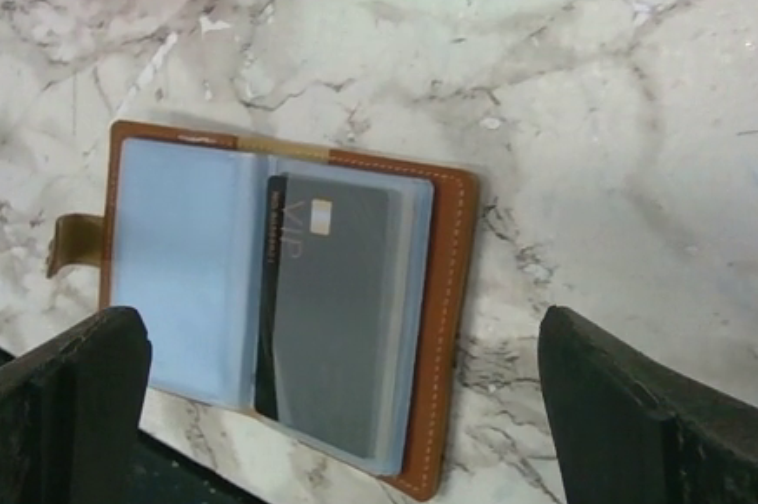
(1) left/right distance from the fingertips to the grey credit card at x=327, y=303
Tell me briefly.
Solution: Something like 7 mm to the left.
(2) How far must you still advance to be level with the grey credit card at x=327, y=303? Answer in a sentence.
Solution: The grey credit card at x=327, y=303 is 57 mm ahead.
